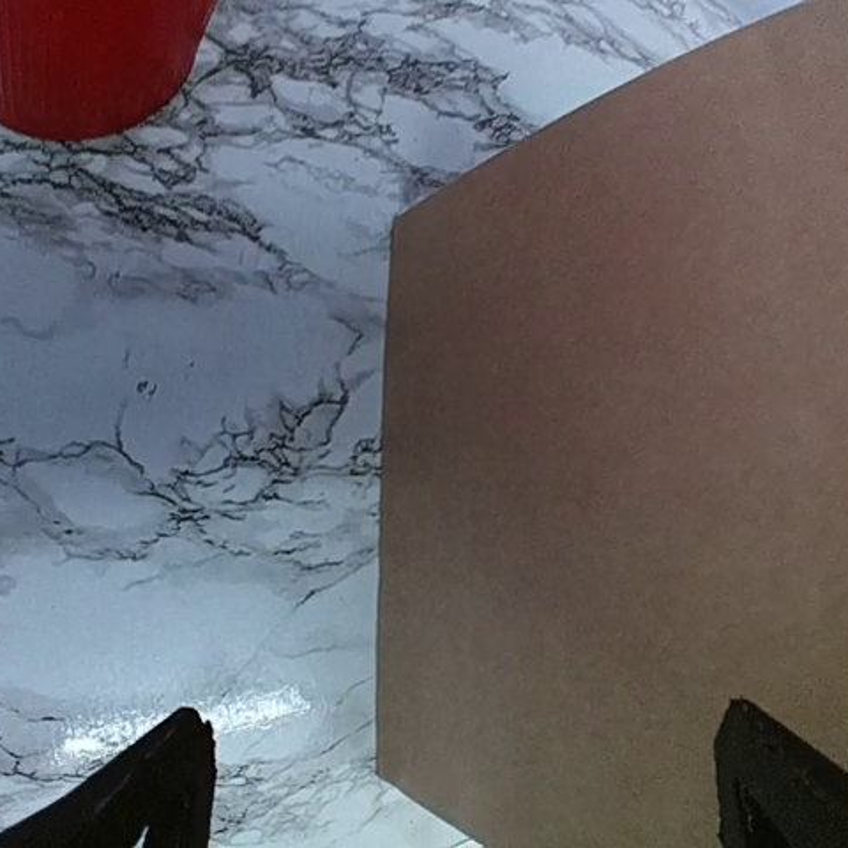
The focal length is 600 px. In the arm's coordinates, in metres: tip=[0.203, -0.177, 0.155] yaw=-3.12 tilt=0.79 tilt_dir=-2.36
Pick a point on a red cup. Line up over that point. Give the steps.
Red cup: at (60, 69)
Spot straight below the gripper: (240, 605)
Error right in the image ~ -0.086 m
Error up in the image ~ 0.181 m
Image right, in the arm's axes = (cos(yaw), sin(yaw)) = (cos(-3.12), sin(-3.12)) = (-1.000, -0.022)
Image up, in the arm's axes = (-sin(yaw), cos(yaw)) = (0.022, -1.000)
Move = error right * image right + error up * image up = -0.086 * (-1.000, -0.022) + 0.181 * (0.022, -1.000) = (0.090, -0.179) m
Goal = tip + move = (0.203, -0.177) + (0.090, -0.179) = (0.293, -0.356) m
Length of the move = sqrt(0.090**2 + (-0.179)**2) = 0.200 m
Lined up already (within 0.02 m)? 0.200 >= 0.02, so no
